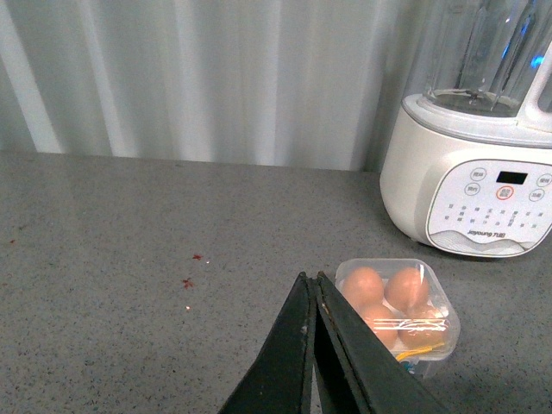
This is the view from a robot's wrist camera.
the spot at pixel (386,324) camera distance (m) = 0.287
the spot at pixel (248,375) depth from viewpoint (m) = 0.062
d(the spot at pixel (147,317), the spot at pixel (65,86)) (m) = 0.509
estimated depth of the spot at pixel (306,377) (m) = 0.062
